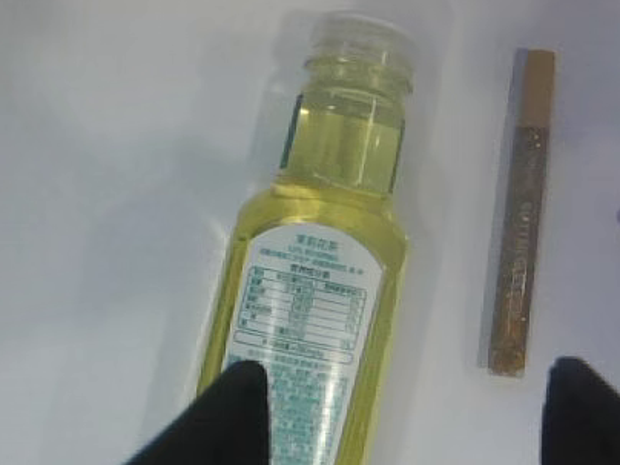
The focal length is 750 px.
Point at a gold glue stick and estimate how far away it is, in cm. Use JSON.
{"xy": [522, 230], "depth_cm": 29.7}
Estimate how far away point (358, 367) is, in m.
0.239
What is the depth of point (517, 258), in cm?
29.6
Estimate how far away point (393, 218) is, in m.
0.261
